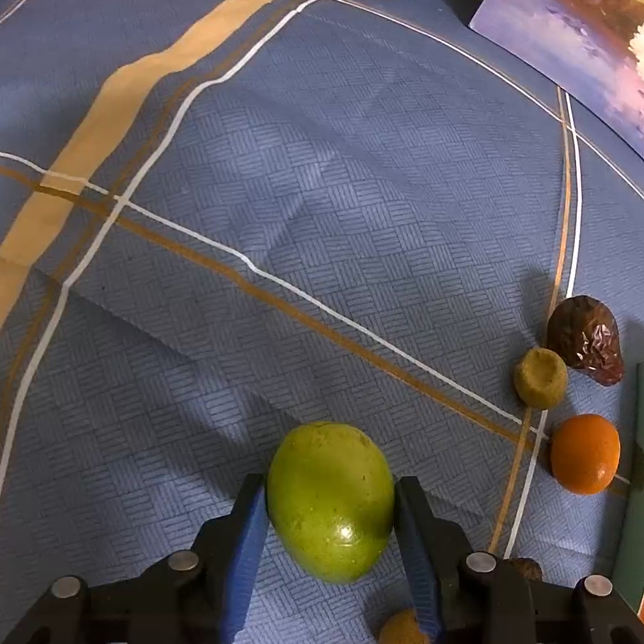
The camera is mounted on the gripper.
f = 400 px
Is the green fruit at (328, 484) more than 60 millimetres in width? Write 1 for yes and 0 for no. 0
